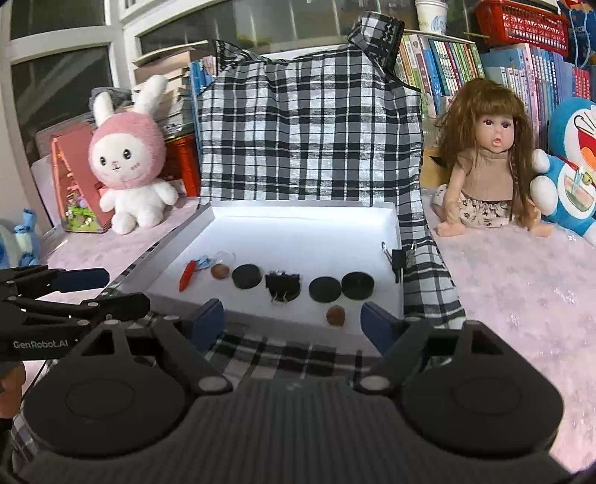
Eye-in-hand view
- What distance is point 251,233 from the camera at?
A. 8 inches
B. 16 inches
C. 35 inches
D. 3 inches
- B. 16 inches
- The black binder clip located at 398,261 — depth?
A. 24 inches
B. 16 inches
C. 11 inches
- C. 11 inches
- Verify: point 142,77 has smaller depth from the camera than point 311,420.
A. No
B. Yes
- A. No
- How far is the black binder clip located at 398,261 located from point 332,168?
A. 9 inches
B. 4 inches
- A. 9 inches
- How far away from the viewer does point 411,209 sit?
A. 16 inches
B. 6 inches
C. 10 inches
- A. 16 inches
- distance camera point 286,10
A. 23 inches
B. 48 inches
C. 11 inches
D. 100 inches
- A. 23 inches
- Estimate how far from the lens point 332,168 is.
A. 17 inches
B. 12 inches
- A. 17 inches
